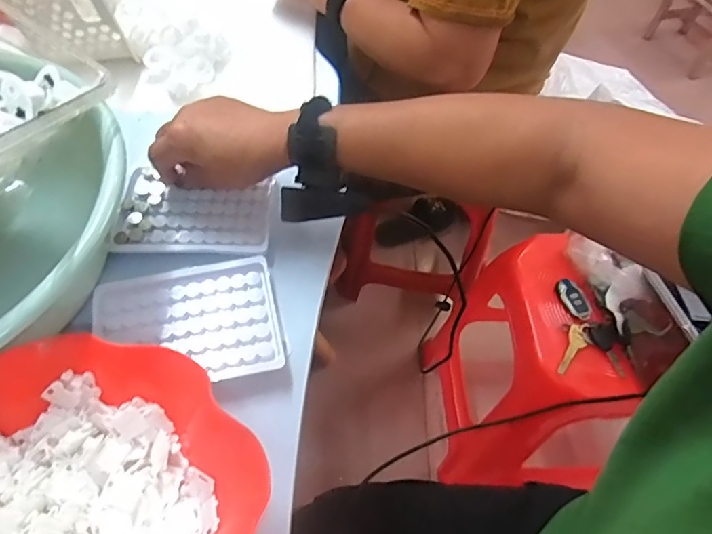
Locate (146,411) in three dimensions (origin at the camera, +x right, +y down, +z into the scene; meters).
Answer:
(-0.129, 0.090, 0.310)

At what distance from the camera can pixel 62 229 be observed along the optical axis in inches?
17.92

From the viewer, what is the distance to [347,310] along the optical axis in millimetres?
1184

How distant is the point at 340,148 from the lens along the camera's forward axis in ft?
1.21

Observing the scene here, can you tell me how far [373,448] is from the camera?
42.85 inches

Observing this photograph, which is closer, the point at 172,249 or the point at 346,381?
the point at 172,249

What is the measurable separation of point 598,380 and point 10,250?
652 mm

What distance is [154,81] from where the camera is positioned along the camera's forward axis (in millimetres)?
611

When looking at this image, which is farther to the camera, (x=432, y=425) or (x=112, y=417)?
(x=432, y=425)

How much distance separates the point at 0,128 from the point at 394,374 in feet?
3.13

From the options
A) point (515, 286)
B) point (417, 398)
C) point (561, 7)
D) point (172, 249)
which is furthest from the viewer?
point (417, 398)

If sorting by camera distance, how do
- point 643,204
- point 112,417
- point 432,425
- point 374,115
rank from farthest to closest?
point 432,425 → point 374,115 → point 112,417 → point 643,204

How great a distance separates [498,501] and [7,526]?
17.15 inches

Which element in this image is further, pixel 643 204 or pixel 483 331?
pixel 483 331

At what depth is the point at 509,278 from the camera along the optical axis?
772 millimetres

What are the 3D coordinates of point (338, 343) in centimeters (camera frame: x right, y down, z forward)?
(-4.0, 17.8, 115.5)

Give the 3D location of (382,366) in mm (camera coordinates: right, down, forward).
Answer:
(60, 231, 1156)

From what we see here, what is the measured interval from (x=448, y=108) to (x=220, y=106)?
178mm

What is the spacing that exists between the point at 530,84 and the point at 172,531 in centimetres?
68.2

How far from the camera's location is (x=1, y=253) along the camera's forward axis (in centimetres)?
41.5

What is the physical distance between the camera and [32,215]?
1.428 feet

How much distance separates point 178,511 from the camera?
29.5cm

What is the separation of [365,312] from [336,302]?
0.07 m
